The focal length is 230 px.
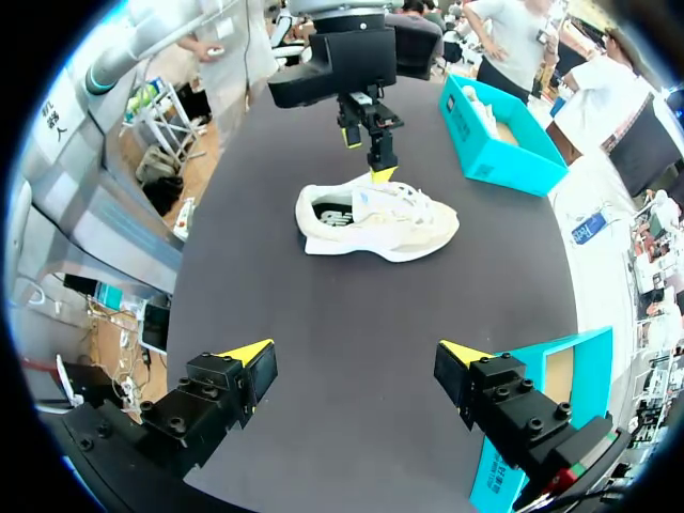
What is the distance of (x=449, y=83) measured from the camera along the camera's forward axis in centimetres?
48.7

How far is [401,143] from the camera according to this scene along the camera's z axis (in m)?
0.511

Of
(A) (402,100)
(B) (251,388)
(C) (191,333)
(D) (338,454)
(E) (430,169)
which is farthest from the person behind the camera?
(A) (402,100)

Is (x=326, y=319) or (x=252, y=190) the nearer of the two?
(x=326, y=319)

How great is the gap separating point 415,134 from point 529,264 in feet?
1.466

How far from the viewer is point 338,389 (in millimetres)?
323

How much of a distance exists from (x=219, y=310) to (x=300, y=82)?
38.4 cm

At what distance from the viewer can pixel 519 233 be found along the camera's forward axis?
0.438 meters

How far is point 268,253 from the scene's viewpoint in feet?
1.304

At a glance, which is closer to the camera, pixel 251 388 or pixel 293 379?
pixel 251 388

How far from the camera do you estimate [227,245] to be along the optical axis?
0.400 m

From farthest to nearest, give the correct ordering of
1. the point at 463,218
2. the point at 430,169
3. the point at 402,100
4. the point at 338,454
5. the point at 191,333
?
the point at 402,100
the point at 430,169
the point at 463,218
the point at 191,333
the point at 338,454

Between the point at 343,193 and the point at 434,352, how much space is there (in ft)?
1.008

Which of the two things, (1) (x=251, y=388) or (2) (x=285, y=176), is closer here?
(1) (x=251, y=388)

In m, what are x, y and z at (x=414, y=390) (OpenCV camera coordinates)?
(0.096, 0.214, 0.325)

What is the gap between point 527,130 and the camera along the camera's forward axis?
489 millimetres

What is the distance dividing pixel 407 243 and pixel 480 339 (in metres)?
0.228

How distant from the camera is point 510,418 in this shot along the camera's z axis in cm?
4.2

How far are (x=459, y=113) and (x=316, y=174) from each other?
16.66 inches

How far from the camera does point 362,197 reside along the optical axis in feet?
1.099

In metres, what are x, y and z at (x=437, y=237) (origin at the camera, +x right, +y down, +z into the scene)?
(0.138, -0.043, 0.366)

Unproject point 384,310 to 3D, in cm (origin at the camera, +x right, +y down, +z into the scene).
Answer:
(4.6, 8.0, 37.1)

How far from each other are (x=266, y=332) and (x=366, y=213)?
256mm
